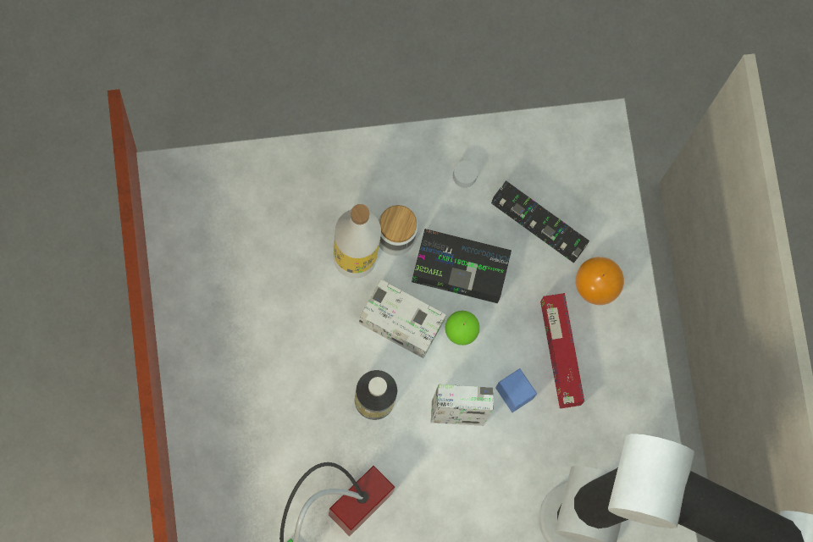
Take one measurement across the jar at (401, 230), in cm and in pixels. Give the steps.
Physical size ≈ 6.0 cm
Edges: (381, 230), (417, 230)
Size in pixels = 417 - 381 = 36 px
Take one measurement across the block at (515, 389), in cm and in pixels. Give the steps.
Physical size ≈ 5.3 cm
Edges: (507, 377), (524, 403)
Size in pixels = √((524 - 507)² + (403 - 377)²) = 31 px
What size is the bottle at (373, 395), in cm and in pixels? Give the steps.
Physical size ≈ 6.9 cm
Edges: (355, 395), (396, 395)
Size in pixels = 396 - 355 = 41 px
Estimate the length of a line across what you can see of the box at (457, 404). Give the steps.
Physical size ≈ 9.9 cm
Edges: (432, 403), (493, 406)
Size in pixels = √((493 - 432)² + (406 - 403)²) = 61 px
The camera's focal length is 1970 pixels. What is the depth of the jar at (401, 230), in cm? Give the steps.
Depth = focal length · physical size / size in pixels = 1970 · 6.0 / 36 = 328.3 cm
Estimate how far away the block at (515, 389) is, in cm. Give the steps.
Depth = focal length · physical size / size in pixels = 1970 · 5.3 / 31 = 336.8 cm
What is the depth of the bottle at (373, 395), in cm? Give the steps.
Depth = focal length · physical size / size in pixels = 1970 · 6.9 / 41 = 331.5 cm
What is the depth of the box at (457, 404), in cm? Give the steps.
Depth = focal length · physical size / size in pixels = 1970 · 9.9 / 61 = 319.7 cm
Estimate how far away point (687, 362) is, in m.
4.12
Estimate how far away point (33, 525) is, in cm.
397.3
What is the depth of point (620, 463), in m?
2.77
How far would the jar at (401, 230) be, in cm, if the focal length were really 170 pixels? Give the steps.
Depth = focal length · physical size / size in pixels = 170 · 6.0 / 36 = 28.3 cm
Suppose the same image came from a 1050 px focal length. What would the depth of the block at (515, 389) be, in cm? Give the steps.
Depth = focal length · physical size / size in pixels = 1050 · 5.3 / 31 = 179.5 cm
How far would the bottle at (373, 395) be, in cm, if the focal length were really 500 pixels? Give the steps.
Depth = focal length · physical size / size in pixels = 500 · 6.9 / 41 = 84.1 cm
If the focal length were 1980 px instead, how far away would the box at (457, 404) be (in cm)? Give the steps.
Depth = focal length · physical size / size in pixels = 1980 · 9.9 / 61 = 321.3 cm
